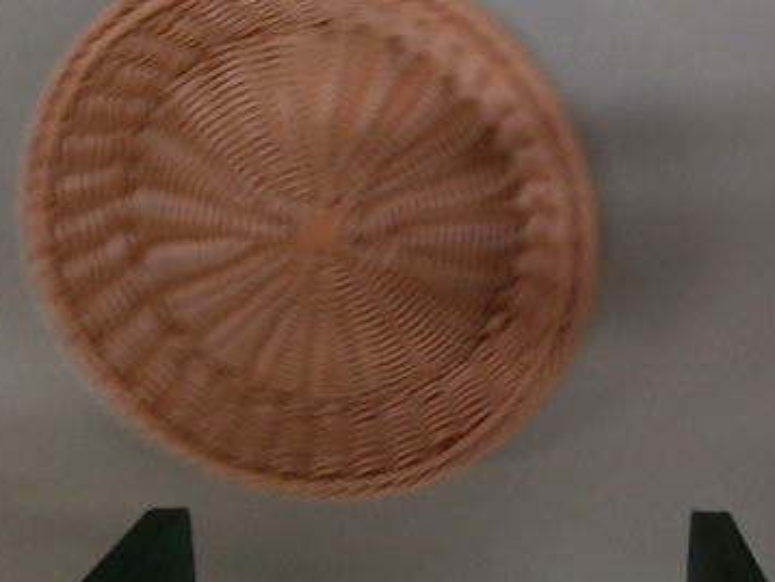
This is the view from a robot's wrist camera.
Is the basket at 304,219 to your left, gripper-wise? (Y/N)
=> Y
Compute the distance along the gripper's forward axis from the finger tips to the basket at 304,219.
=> 12.3 inches
